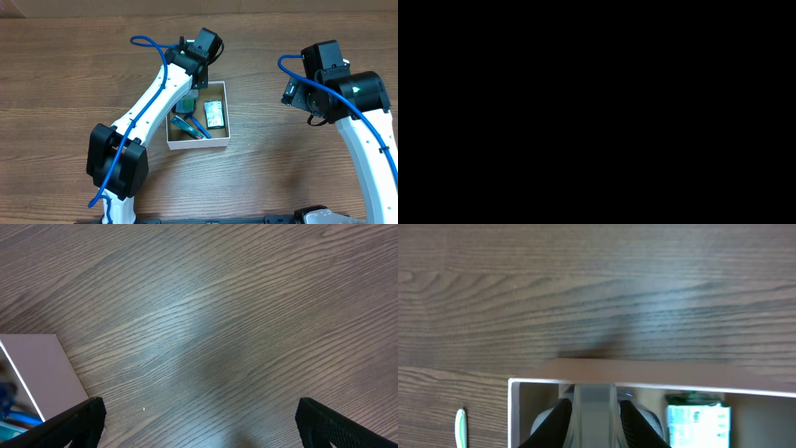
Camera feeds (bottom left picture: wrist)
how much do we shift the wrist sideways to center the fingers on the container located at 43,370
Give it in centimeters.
Should be 21.1 centimeters left.
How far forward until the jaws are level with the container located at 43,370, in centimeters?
That'd be 15.4 centimeters.
